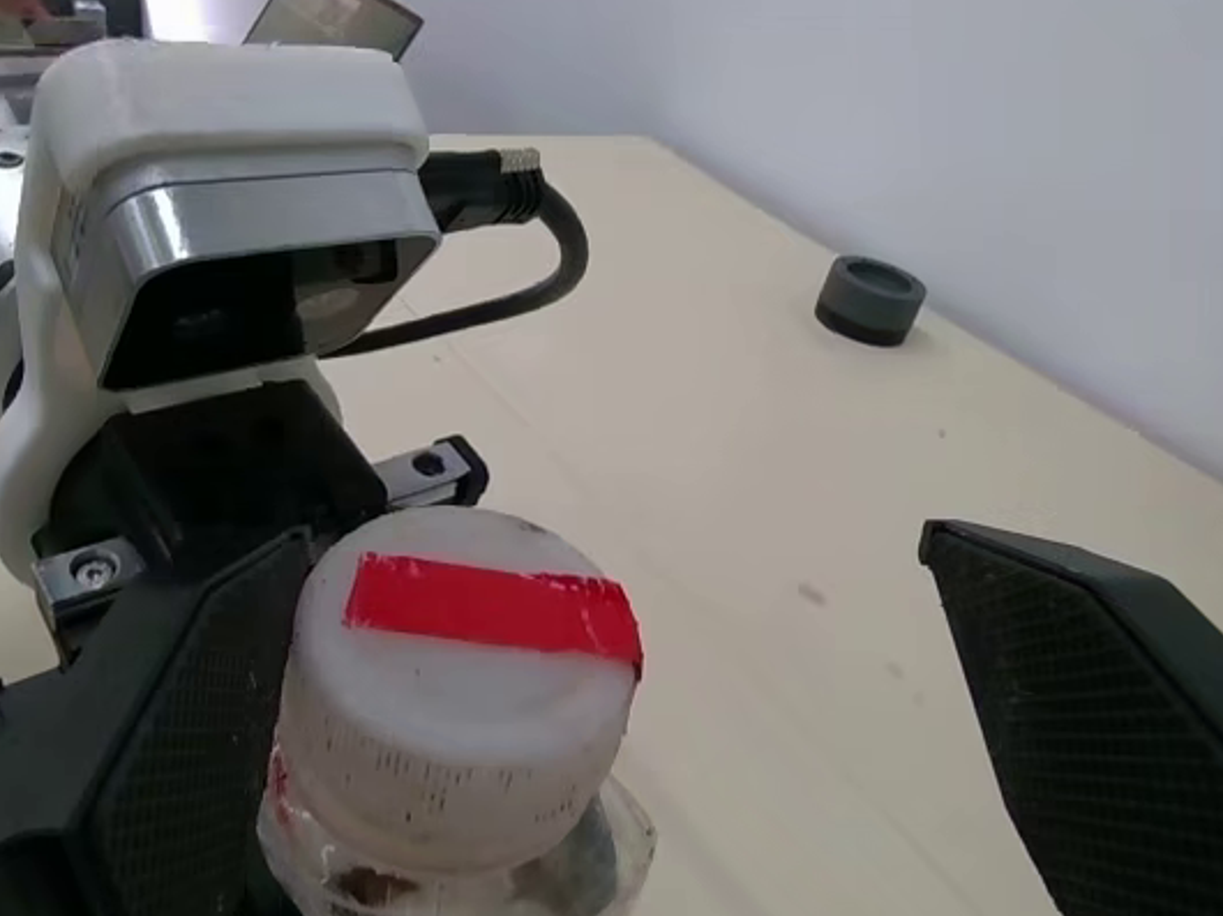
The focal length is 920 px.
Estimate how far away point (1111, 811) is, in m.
0.071
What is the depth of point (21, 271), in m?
0.128
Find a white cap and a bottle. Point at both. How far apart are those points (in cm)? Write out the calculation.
White cap: at (444, 755), depth ~ 9.0 cm
Bottle: at (451, 831), depth ~ 9.3 cm
Difference across the image ~ 0.9 cm
Depth difference = 9.3 - 9.0 = 0.3 cm
Straight-line distance = sqrt(difference across the image**2 + depth difference**2) = sqrt(0.9**2 + 0.3**2) = 0.9 cm
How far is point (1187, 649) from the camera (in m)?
0.069
